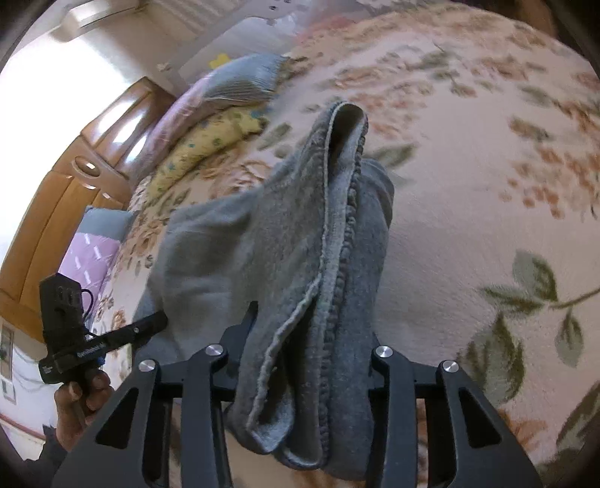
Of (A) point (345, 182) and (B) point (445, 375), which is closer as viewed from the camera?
(B) point (445, 375)

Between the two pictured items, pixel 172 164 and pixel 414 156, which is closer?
pixel 414 156

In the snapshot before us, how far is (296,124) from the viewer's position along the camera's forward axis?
376 mm

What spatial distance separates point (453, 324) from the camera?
4.71 inches

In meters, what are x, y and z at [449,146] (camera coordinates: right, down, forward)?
(0.158, -0.105, 0.186)

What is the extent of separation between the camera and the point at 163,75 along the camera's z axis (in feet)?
3.681

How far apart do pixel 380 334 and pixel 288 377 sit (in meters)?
0.090

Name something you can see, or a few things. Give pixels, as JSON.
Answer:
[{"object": "wooden wardrobe", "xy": [63, 195]}, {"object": "pants", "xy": [262, 240]}]

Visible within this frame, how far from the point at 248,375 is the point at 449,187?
206mm

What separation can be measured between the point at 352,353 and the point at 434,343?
0.087 m

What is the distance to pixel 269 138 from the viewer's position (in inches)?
15.86

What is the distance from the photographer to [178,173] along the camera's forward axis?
0.568 m

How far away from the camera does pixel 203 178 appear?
500 mm

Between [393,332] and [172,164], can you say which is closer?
[393,332]

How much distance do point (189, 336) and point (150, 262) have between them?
1.175ft

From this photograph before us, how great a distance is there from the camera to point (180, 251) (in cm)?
21.1

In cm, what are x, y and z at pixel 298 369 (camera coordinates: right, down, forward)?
(0.0, 4.3, 7.4)

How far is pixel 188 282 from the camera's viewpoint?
0.205 meters
